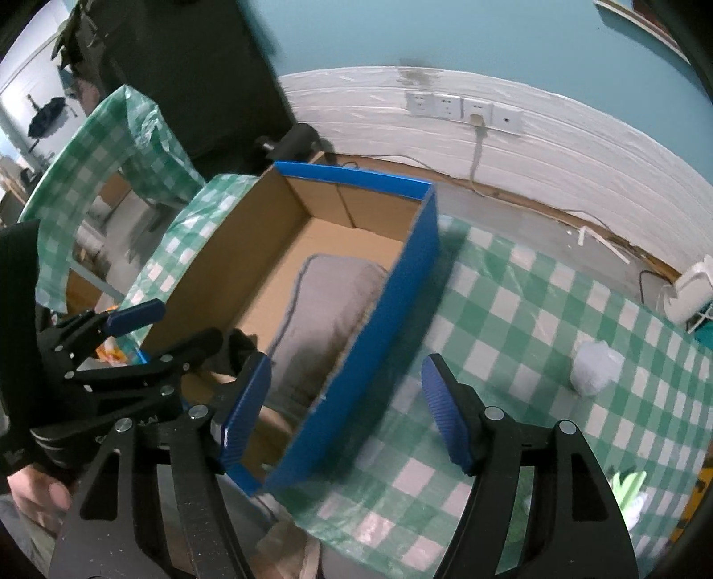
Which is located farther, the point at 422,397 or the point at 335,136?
the point at 335,136

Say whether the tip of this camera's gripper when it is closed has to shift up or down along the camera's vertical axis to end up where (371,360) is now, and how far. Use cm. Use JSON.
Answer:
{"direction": "down", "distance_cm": 2.8}

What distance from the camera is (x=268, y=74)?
0.749 m

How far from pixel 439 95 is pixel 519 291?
2.098 feet

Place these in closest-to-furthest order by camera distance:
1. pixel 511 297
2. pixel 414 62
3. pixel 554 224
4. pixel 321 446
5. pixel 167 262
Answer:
pixel 321 446
pixel 511 297
pixel 167 262
pixel 414 62
pixel 554 224

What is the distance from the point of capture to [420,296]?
29.9 centimetres

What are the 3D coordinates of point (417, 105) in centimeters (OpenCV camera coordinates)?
(21.7, -54.8, 67.0)

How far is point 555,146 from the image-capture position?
0.510 meters

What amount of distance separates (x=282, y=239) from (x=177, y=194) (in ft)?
1.522

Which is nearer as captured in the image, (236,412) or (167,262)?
(236,412)

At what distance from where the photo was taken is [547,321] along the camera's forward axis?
25.3 centimetres

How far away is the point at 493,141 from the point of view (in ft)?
2.074

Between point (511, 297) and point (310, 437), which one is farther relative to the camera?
point (511, 297)

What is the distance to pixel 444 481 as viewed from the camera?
0.211 meters

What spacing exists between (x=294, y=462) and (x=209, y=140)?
0.907 m

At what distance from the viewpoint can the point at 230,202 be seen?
51.6 centimetres

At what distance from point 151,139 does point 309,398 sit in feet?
2.058

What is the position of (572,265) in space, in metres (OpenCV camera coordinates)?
(0.685, -0.069, 0.617)

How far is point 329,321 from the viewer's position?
277 millimetres

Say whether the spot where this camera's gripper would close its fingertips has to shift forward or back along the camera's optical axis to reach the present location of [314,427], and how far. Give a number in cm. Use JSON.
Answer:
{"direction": "forward", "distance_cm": 5.2}

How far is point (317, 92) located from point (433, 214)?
84.5cm

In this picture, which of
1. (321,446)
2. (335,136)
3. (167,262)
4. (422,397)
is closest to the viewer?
(321,446)

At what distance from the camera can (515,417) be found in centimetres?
22.5

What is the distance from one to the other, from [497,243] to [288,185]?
29.5 centimetres

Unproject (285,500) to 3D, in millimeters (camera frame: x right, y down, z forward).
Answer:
(-65, 231, 230)

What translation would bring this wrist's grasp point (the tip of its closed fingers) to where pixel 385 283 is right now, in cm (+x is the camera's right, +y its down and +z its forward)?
(2.8, -4.0, 6.9)

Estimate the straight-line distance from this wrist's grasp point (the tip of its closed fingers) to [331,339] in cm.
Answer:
13.7
